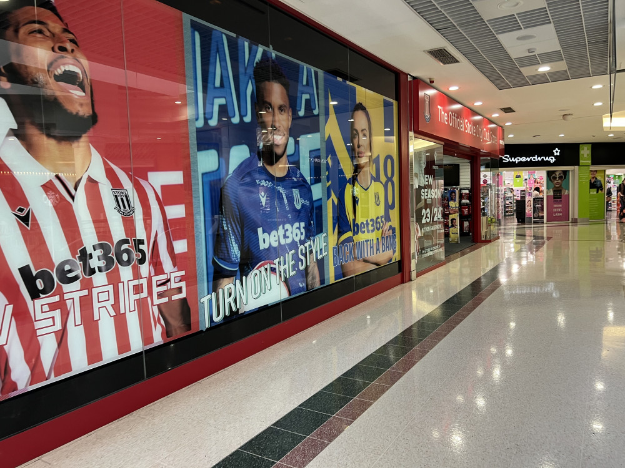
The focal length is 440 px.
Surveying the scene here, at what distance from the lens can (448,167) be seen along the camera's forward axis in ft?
42.7

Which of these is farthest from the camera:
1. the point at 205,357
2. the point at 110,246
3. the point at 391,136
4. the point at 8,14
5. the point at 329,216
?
the point at 391,136

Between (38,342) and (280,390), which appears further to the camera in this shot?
(280,390)

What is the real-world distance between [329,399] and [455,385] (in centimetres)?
89

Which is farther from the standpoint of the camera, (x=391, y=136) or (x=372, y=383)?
(x=391, y=136)

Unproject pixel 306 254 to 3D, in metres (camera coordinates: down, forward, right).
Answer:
(0.22, 4.62, -0.06)

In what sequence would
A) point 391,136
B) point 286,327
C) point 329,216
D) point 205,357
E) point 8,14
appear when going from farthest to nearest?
point 391,136 → point 329,216 → point 286,327 → point 205,357 → point 8,14

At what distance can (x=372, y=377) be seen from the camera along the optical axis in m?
3.27

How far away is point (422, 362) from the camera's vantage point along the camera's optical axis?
139 inches

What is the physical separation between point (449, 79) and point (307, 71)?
137 inches

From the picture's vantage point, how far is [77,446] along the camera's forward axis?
2.47 meters

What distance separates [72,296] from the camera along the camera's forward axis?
2.54 metres

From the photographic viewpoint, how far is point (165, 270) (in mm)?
3098

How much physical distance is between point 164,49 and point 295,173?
176cm

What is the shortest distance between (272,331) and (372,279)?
221 centimetres

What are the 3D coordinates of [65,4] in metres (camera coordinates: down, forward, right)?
(-1.32, 2.52, -1.41)

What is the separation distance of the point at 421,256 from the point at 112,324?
18.5 feet

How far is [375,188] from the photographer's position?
6.05m

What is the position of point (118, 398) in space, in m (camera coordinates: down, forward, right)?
(1.04, 2.78, -1.22)

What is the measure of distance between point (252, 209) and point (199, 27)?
1.49 m

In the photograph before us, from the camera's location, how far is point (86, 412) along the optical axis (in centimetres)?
260

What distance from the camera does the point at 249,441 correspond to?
2.45 meters

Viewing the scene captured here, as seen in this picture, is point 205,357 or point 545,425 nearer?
point 545,425
